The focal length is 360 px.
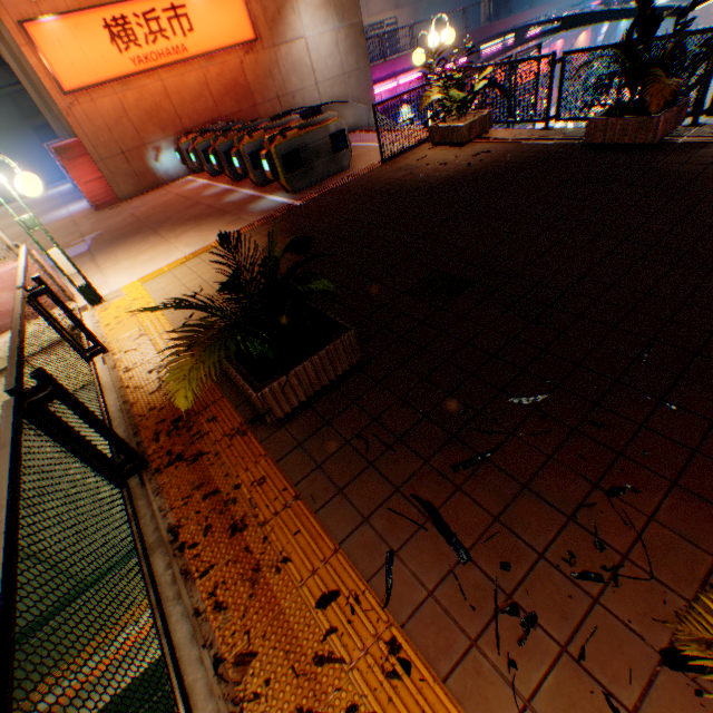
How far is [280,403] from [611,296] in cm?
324

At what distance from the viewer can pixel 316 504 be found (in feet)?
8.30

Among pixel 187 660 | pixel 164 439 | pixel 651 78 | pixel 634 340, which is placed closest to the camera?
pixel 187 660

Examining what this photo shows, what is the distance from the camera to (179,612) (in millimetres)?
2299

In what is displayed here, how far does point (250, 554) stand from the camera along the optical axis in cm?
237

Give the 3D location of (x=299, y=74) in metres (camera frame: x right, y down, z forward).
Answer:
(-2.33, -11.47, 14.48)

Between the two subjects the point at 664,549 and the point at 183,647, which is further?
the point at 183,647

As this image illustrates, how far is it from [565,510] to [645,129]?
6.41 meters

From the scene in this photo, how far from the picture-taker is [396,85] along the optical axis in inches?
850

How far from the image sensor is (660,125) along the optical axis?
17.5 ft

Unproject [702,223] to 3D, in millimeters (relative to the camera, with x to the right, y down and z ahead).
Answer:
(3786, -1457, 3902)

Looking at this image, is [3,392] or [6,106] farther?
[6,106]

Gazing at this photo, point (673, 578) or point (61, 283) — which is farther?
point (61, 283)

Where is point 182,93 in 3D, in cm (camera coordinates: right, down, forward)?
(-609, -920, 1245)

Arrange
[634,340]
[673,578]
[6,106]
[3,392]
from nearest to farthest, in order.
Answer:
[673,578] < [634,340] < [3,392] < [6,106]

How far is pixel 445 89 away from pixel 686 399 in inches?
320

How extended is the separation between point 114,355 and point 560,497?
17.2 feet

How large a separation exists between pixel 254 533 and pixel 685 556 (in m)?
2.50

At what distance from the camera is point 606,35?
30547 millimetres

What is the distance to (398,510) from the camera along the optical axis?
2.36 meters

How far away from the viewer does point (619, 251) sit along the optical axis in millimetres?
3877

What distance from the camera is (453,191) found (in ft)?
20.6

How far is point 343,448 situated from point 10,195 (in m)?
27.8
